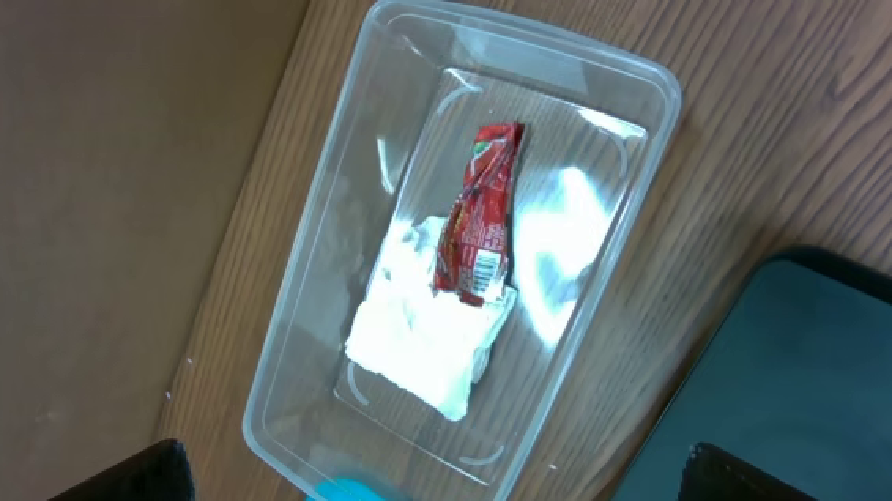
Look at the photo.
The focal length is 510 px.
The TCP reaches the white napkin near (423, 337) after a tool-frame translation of 1.0 cm to the left, 13.6 cm down and 27.6 cm forward.
